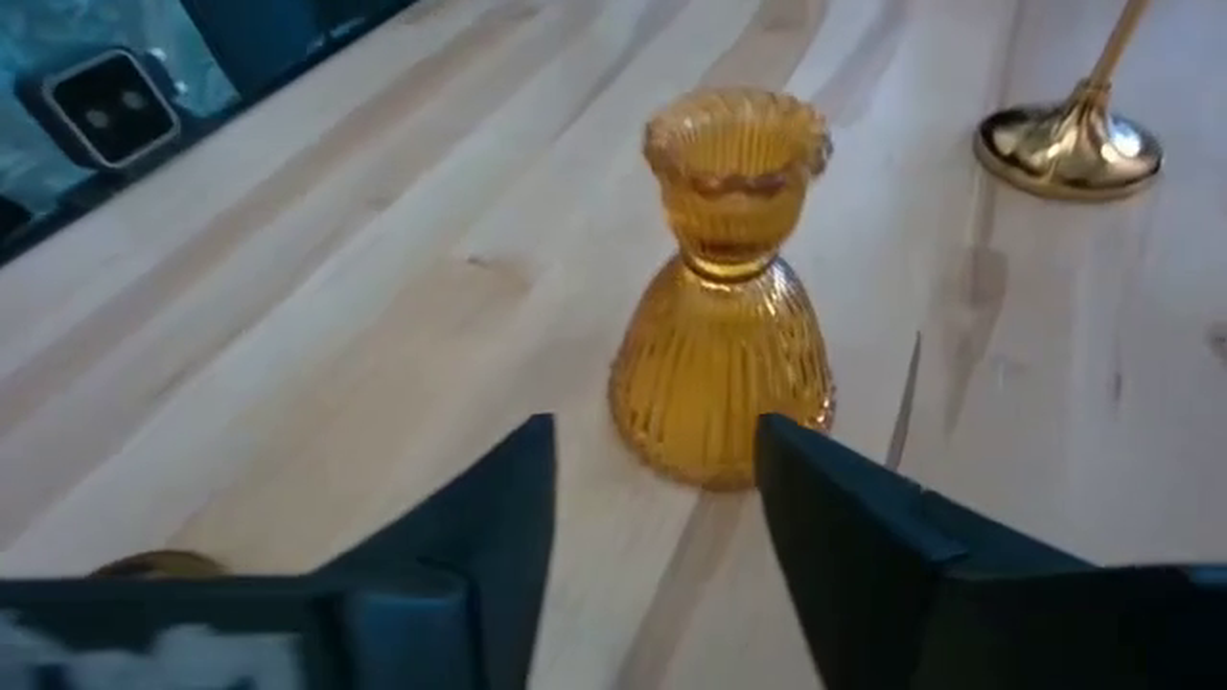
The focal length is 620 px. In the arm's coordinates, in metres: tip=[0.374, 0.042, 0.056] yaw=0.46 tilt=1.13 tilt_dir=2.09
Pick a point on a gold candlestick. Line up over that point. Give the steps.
Gold candlestick: at (1070, 152)
Spot straight below the gripper: (682, 591)
Offset right in the image ≈ 0.165 m
Offset up in the image ≈ 0.159 m
Image right, in the arm's axes = (cos(yaw), sin(yaw)) = (cos(0.46), sin(0.46)) = (0.896, 0.444)
Image up, in the arm's axes = (-sin(yaw), cos(yaw)) = (-0.444, 0.896)
Move = offset right × image right + offset up × image up = 0.165 × (0.896, 0.444) + 0.159 × (-0.444, 0.896) = (0.077, 0.216) m
New position = tip + move = (0.374, 0.042) + (0.077, 0.216) = (0.451, 0.258) m
Length of the move = √(0.077² + 0.216²) = 0.229 m
Lined up before the move (within 0.02 m)? 0.229 ≥ 0.02, so no
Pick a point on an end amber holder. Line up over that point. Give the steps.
End amber holder: at (721, 355)
Spot straight below the gripper: (682, 591)
Offset right in the image ≈ 0.014 m
Offset up in the image ≈ 0.042 m
Image right, in the arm's axes = (cos(yaw), sin(yaw)) = (cos(0.46), sin(0.46)) = (0.896, 0.444)
Image up, in the arm's axes = (-sin(yaw), cos(yaw)) = (-0.444, 0.896)
Move = offset right × image right + offset up × image up = 0.014 × (0.896, 0.444) + 0.042 × (-0.444, 0.896) = (-0.006, 0.044) m
New position = tip + move = (0.374, 0.042) + (-0.006, 0.044) = (0.368, 0.086) m
Length of the move = √((-0.006)² + 0.044²) = 0.044 m
Lined up before the move (within 0.02 m)? 0.044 ≥ 0.02, so no
